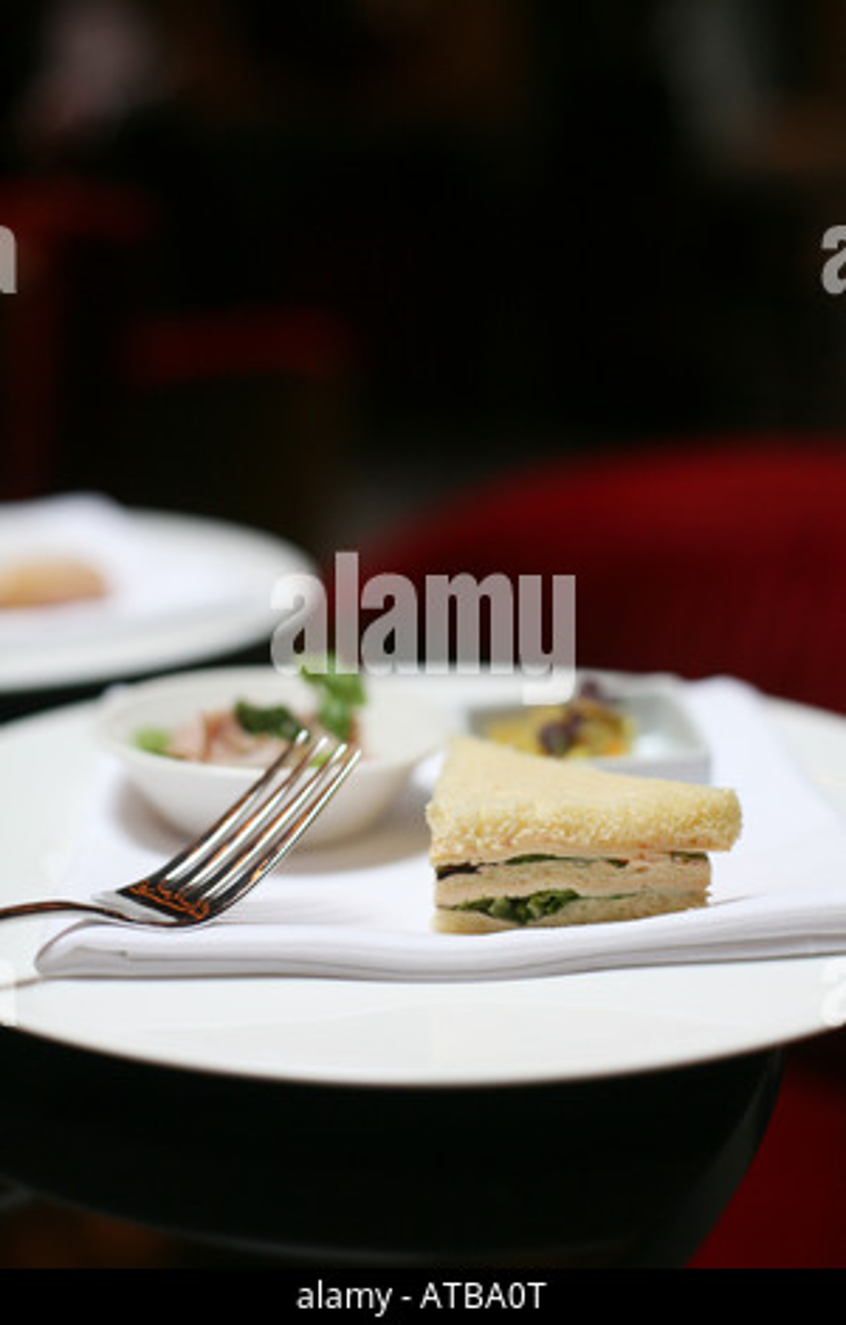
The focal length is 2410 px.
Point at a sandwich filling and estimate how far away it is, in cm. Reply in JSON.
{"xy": [568, 889], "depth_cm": 56.3}
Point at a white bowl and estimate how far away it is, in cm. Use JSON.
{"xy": [224, 785], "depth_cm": 61.6}
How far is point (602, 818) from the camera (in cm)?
56.4
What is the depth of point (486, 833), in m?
0.56
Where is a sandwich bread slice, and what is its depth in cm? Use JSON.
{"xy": [565, 841], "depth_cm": 56.0}
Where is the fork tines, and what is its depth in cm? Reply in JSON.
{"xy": [263, 821], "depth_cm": 59.3}
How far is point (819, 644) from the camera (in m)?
0.91
